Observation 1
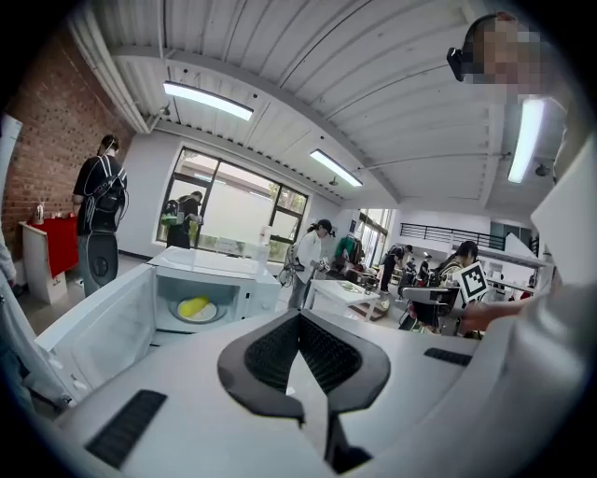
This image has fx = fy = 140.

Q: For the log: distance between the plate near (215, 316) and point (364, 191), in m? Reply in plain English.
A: Measured point to point, the plate near (215, 316) and point (364, 191) are 4.11 m apart.
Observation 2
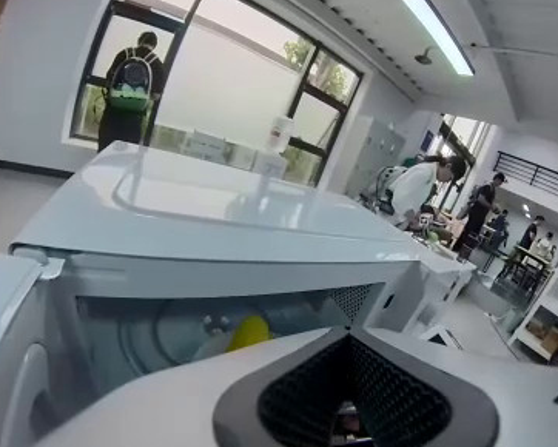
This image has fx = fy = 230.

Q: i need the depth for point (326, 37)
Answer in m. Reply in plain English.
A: The depth of point (326, 37) is 2.69 m.
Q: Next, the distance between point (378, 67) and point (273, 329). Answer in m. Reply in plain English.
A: Measured in 3D, the distance from point (378, 67) to point (273, 329) is 3.94 m.
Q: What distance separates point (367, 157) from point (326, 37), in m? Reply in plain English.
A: A straight line from point (367, 157) to point (326, 37) would be 1.88 m long.
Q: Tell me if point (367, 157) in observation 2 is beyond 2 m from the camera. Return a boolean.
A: true
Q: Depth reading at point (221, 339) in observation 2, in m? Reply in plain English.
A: The camera depth at point (221, 339) in observation 2 is 0.34 m.
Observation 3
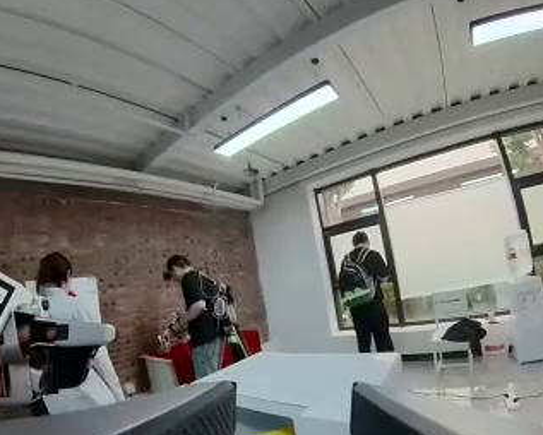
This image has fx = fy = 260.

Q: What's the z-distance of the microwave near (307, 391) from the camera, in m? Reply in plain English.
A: From the viewpoint of this photo, the microwave near (307, 391) is 0.41 m away.
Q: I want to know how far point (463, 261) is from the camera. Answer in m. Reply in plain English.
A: The range from the camera to point (463, 261) is 2.71 m.
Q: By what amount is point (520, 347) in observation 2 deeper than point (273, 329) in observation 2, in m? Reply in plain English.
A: Subtracting the depth of point (273, 329) in observation 2 from that of point (520, 347) in observation 2 gives 1.17 m.
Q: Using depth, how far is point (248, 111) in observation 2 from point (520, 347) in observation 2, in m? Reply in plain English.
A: The estimated distance from point (520, 347) in observation 2 to point (248, 111) in observation 2 is 4.60 m.
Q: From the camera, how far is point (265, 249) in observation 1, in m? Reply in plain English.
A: The range from the camera to point (265, 249) in observation 1 is 3.19 m.
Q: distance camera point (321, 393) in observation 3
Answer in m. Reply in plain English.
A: The camera depth at point (321, 393) in observation 3 is 0.39 m.
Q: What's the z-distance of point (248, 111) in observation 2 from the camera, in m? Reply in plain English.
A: The camera sees point (248, 111) in observation 2 at a depth of 3.15 m.
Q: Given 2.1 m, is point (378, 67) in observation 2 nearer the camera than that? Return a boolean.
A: false
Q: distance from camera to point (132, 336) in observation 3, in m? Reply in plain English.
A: Measured from the camera, point (132, 336) in observation 3 is 2.42 m away.
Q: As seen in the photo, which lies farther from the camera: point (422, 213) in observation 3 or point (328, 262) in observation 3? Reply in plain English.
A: Of the pair point (422, 213) in observation 3 and point (328, 262) in observation 3, the one farther out is point (328, 262) in observation 3.
